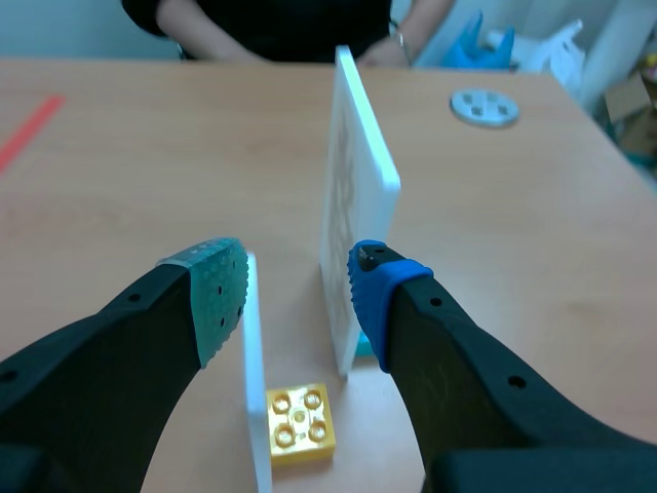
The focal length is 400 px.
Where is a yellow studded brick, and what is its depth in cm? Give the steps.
Pixel: (302, 423)
Endpoints: (294, 387), (304, 461)
Apparent span = √((304 - 294)² + (461 - 387)²) = 75 px
Actual span ≈ 3.6 cm
Depth = focal length · actual span / apparent span = 400 · 3.6 / 75 = 19.2 cm
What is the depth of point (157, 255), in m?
0.29
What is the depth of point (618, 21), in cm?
175.9
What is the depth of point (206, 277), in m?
0.09
